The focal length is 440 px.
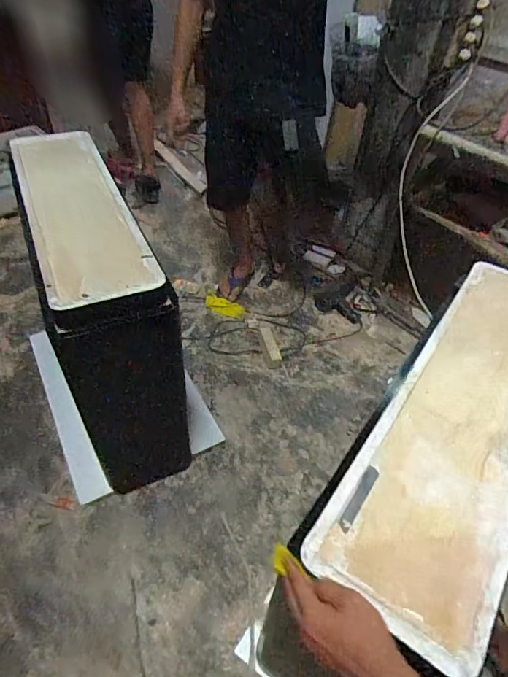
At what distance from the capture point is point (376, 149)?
1.692 metres

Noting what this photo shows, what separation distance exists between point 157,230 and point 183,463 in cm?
119.8

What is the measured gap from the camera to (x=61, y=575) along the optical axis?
3.593 ft

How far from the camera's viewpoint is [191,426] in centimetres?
138.1

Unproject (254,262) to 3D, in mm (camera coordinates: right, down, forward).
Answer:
(2, -337, 1963)

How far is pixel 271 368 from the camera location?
5.167ft

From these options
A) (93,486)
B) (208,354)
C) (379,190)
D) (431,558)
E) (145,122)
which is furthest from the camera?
(145,122)

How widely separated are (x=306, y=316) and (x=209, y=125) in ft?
2.744

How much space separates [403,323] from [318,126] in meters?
0.816

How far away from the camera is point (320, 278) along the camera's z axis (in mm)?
1915

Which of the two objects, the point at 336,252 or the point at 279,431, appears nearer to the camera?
the point at 279,431

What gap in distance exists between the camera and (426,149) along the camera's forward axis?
1.348m

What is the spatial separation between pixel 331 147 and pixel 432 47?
0.465 m

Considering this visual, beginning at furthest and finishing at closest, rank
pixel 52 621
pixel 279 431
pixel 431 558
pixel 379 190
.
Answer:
pixel 379 190 > pixel 279 431 > pixel 52 621 > pixel 431 558

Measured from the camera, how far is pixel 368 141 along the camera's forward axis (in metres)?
1.678

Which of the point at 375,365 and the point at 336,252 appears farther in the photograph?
the point at 336,252

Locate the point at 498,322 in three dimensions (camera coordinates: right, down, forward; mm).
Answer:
(452, -30, 822)

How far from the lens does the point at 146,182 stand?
2241 mm

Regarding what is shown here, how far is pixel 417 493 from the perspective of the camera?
58.5cm

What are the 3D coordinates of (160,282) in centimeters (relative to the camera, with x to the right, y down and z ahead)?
(-17.5, -10.5, 83.8)

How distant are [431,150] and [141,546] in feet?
4.573

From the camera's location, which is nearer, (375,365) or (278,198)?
(375,365)

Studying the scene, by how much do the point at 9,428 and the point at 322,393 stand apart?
3.260 feet
